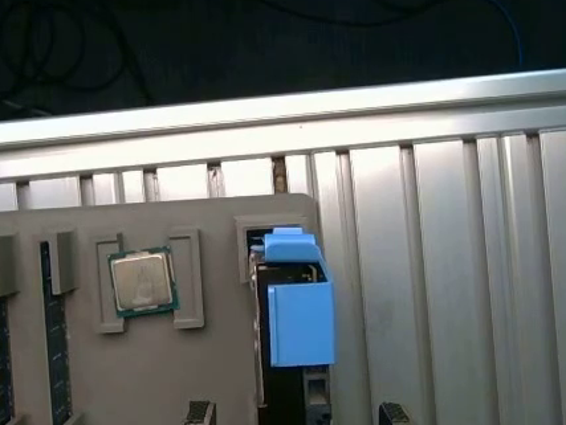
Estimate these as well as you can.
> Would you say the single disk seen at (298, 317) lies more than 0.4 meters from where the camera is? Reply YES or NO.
NO.
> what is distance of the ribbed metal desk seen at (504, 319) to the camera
I'd estimate 0.330 meters.
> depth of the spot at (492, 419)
Maybe 0.330 meters.
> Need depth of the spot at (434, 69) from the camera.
About 1.160 meters from the camera.
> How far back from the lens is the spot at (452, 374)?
Maybe 0.329 meters.
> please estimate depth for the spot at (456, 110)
0.329 meters or so.
